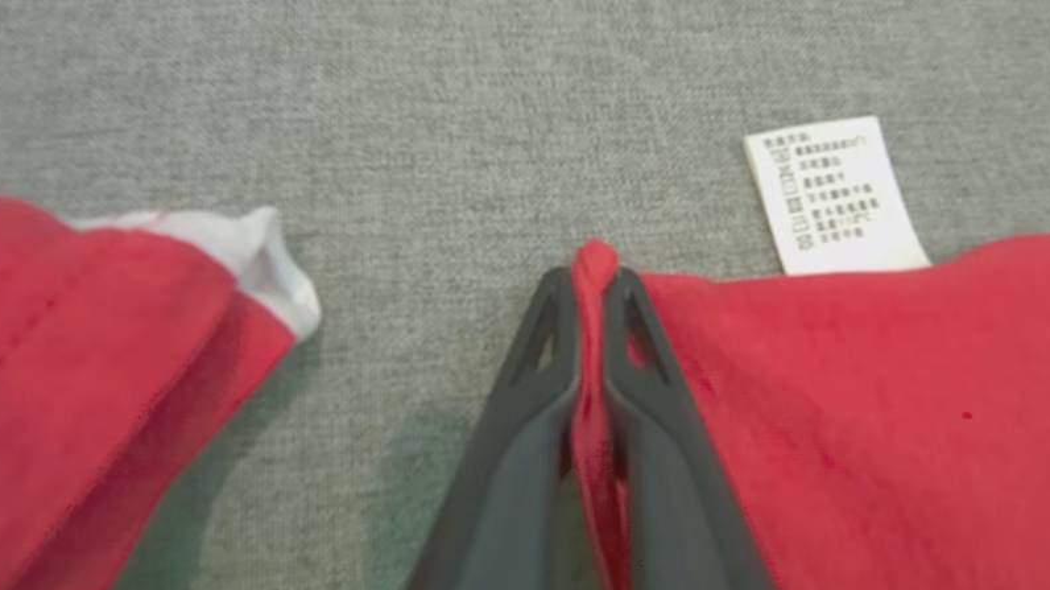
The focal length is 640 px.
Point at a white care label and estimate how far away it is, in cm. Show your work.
Pixel: (835, 197)
Endpoints: (812, 123), (857, 270)
Apparent size = √((857 − 812)² + (270 − 123)²) = 154 px
Physical size ≈ 3.0 cm
Distance from the camera = focal length × physical size / apparent size = 640 × 3.0 / 154 = 12.5 cm
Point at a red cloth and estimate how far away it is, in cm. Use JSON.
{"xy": [1046, 487], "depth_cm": 9.9}
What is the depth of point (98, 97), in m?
0.10
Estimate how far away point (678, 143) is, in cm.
11.7
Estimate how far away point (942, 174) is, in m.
0.12
